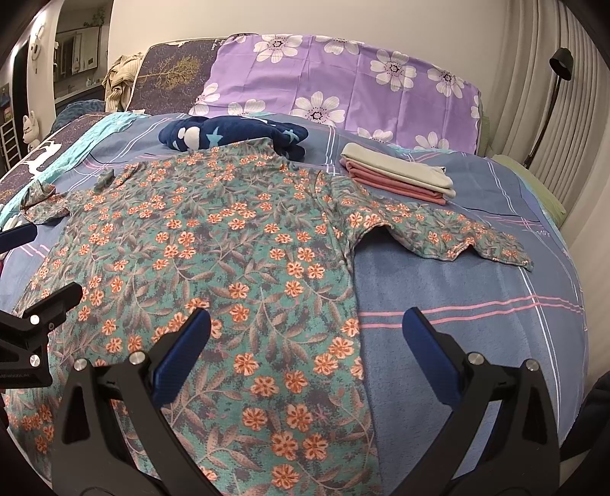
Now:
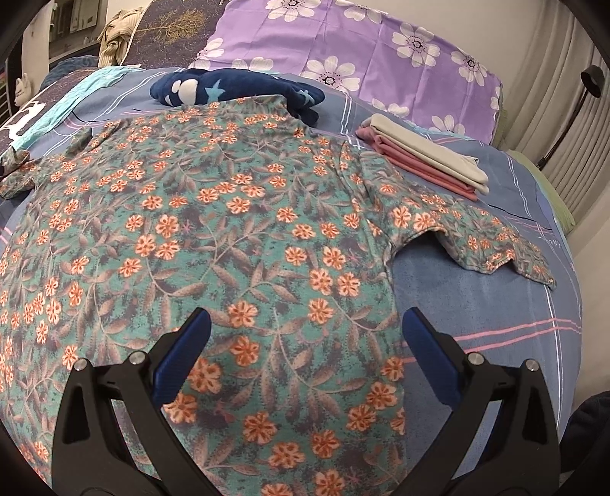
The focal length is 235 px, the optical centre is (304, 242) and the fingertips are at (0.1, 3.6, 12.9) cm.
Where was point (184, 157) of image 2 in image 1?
[195, 192]
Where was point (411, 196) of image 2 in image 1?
[369, 205]
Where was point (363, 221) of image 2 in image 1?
[329, 228]
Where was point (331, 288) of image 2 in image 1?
[302, 274]
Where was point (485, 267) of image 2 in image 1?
[446, 255]
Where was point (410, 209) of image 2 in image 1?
[362, 213]
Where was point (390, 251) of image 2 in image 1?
[349, 246]
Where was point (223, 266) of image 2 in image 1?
[226, 262]
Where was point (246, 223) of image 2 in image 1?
[242, 235]
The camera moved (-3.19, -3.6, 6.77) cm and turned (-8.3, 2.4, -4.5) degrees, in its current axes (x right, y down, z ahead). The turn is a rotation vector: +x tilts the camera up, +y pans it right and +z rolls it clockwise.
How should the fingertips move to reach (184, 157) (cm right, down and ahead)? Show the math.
Match in image 1: (195, 192)
Lens distortion: too large to triangulate
Depth by eye ≈ 22.0 cm
Right of the camera ≈ -13.1 cm
Down from the camera ≈ -9.2 cm
From the fingertips = (right, down, depth) - fingertips = (-13.1, -9.2, 22.0) - (0.1, 3.6, 12.9) = (-13.2, -12.8, 9.1) cm
Is that point where the fingertips would close? no
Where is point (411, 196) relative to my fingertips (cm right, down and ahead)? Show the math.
Match in image 1: (369, 205)
Lens distortion: too large to triangulate
Depth by eye ≈ 21.9 cm
Right of the camera ≈ 10.9 cm
Down from the camera ≈ -4.7 cm
From the fingertips = (right, down, depth) - fingertips = (10.9, -4.7, 21.9) - (0.1, 3.6, 12.9) = (10.8, -8.3, 9.0) cm
Is that point where the fingertips would close? no
